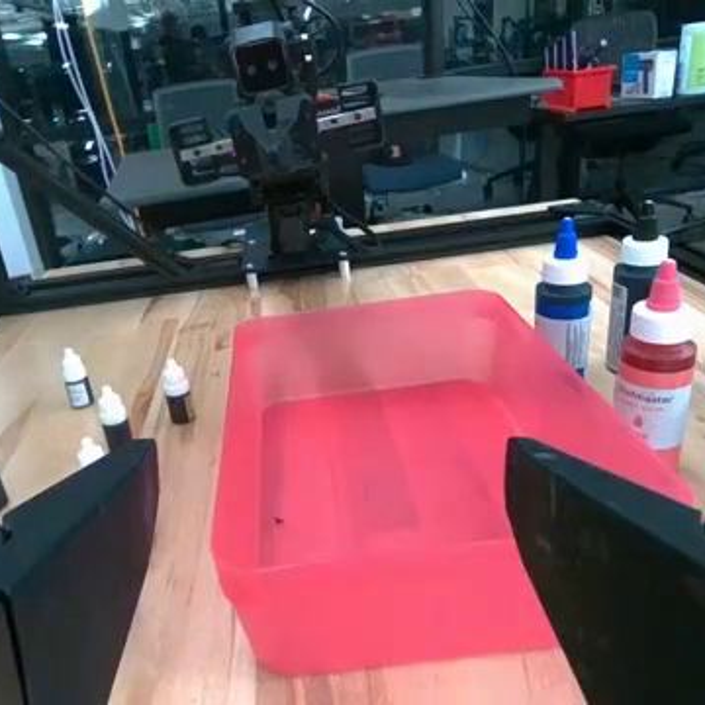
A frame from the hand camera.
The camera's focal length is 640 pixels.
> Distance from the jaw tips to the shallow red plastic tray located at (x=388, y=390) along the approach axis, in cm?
About 33.6 cm along the axis.
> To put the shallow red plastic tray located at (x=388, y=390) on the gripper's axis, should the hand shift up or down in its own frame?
Shift down.
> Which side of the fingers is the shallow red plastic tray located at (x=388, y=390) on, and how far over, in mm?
71 mm right, approximately.
